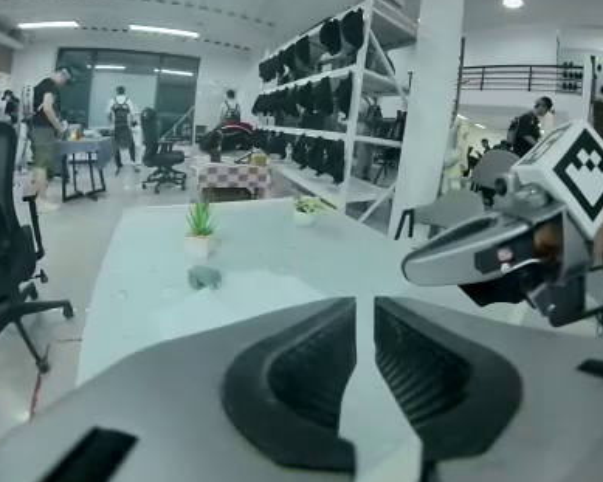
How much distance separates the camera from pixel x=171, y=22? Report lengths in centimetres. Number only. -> 301.9
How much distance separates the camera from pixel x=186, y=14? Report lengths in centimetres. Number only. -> 275.6
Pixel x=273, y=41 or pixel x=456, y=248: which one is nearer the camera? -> pixel x=456, y=248
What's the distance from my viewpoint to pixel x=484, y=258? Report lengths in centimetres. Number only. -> 14.0
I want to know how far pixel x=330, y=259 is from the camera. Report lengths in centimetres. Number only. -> 50.8
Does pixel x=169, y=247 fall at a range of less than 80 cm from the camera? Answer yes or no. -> Yes
